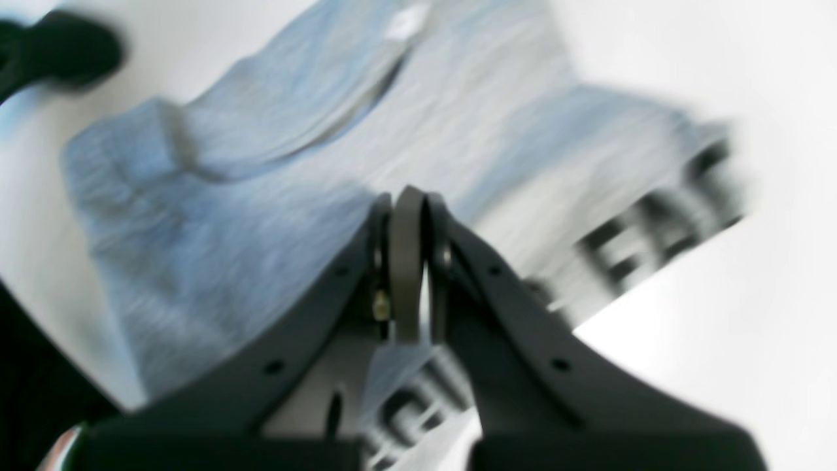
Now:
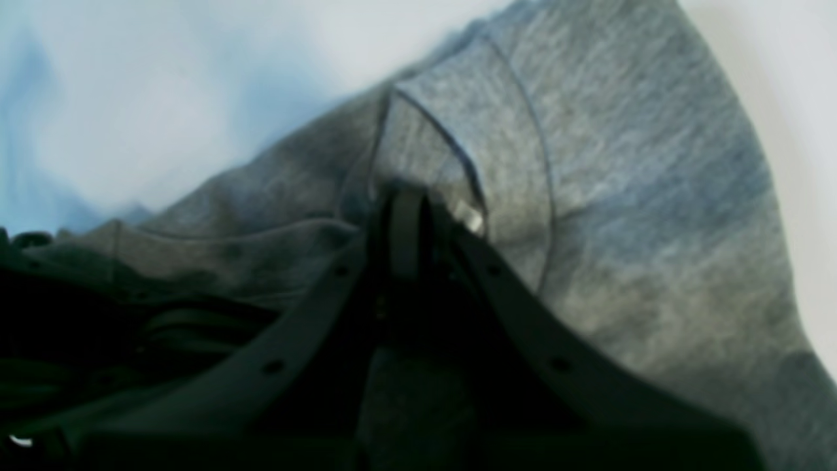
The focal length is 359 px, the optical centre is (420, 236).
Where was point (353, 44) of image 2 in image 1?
out of view
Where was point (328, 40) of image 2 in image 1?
out of view
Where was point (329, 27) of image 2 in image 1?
out of view
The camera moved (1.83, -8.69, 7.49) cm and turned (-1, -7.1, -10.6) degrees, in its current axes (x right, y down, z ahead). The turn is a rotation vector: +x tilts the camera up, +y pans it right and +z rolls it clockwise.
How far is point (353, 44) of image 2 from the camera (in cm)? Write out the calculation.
Match in image 1: out of view, so can't triangulate
Depth: about 13.6 cm
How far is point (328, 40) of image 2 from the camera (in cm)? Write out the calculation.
Match in image 1: out of view, so can't triangulate
Depth: about 13.7 cm
